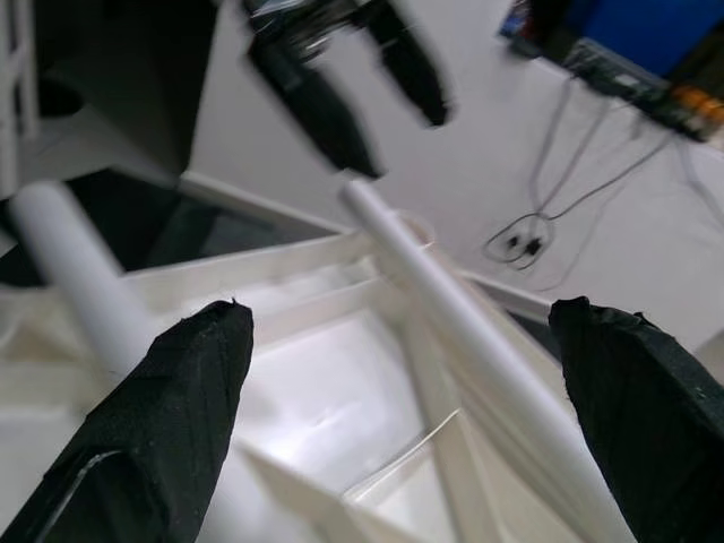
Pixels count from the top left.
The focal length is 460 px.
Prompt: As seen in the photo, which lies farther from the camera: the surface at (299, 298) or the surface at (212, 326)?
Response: the surface at (299, 298)

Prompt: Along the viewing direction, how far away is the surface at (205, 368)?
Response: 3.1 inches

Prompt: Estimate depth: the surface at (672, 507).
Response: 2.7 inches

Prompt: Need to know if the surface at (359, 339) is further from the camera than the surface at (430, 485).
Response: yep

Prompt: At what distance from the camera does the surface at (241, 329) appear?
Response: 3.8 inches

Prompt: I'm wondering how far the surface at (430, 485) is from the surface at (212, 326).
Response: 8.3 inches

